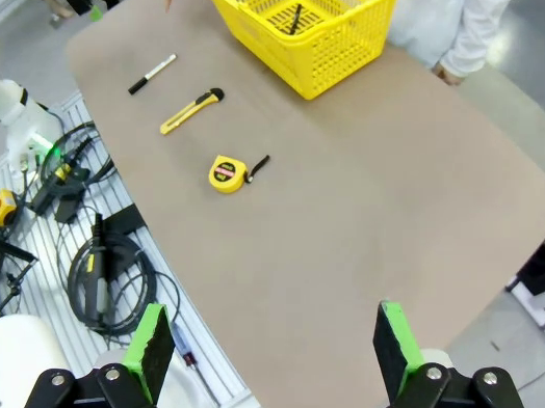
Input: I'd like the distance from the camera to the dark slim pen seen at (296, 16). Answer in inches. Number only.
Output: 30.2
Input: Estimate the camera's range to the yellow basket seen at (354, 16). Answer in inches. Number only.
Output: 19.9
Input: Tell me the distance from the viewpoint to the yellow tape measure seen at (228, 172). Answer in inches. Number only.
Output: 24.5
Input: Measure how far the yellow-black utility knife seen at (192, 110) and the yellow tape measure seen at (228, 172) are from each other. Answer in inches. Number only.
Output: 7.0
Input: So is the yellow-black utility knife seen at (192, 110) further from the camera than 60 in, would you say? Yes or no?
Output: no
